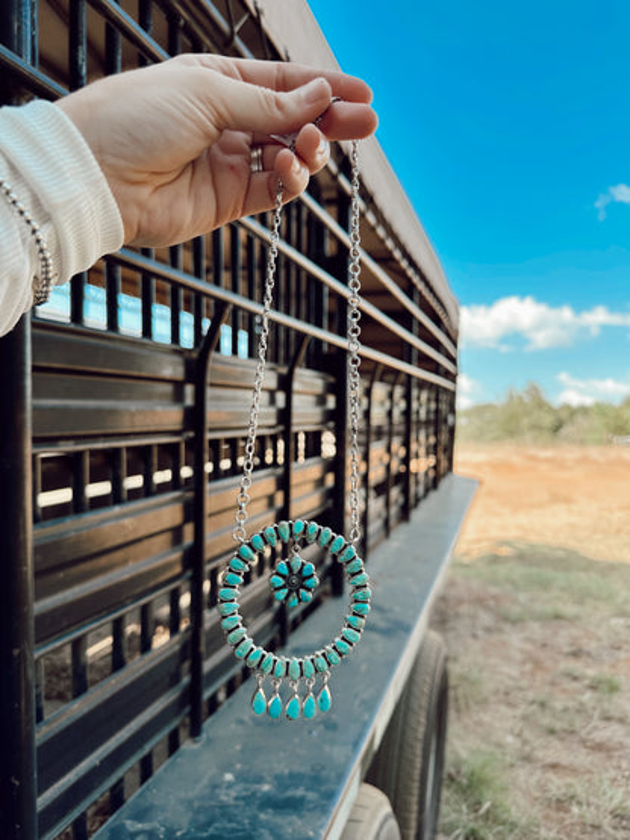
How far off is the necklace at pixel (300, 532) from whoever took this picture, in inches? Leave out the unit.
16.0
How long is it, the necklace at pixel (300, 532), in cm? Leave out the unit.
30.0
